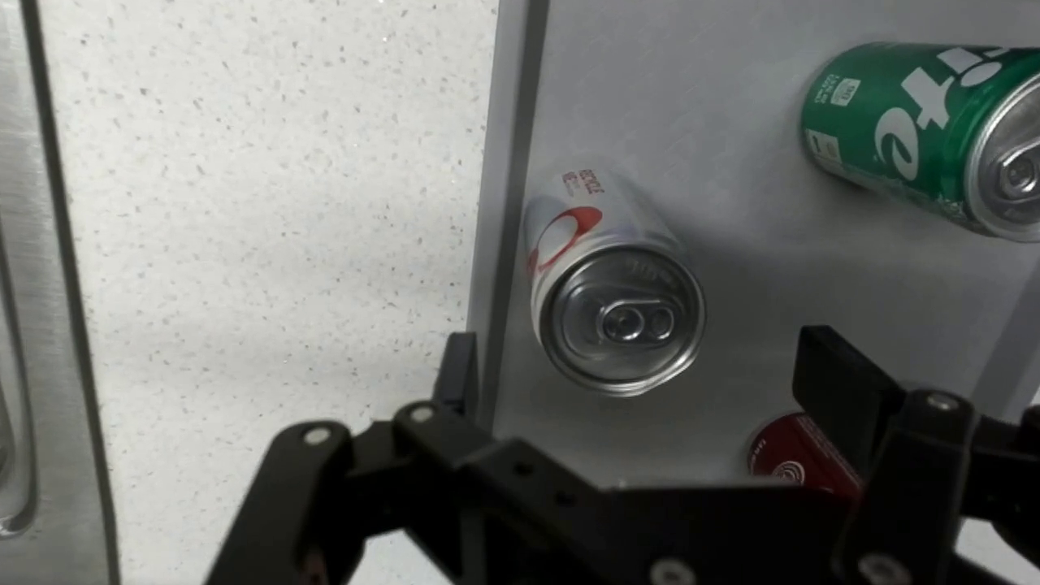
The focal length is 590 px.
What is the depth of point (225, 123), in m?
0.26
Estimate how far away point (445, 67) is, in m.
0.25
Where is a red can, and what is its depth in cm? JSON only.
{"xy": [796, 452], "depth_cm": 30.5}
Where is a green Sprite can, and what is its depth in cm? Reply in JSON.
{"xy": [911, 123], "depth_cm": 19.4}
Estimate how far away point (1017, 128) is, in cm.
17.0
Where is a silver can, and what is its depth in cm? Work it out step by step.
Location: (605, 224)
Endpoints: (529, 313), (680, 244)
Apparent size = sqrt((680 - 529)^2 + (313 - 244)^2) = 166 px
Real size: about 5.1 cm
Distance = focal length * real size / apparent size = 590 * 5.1 / 166 = 18.1 cm
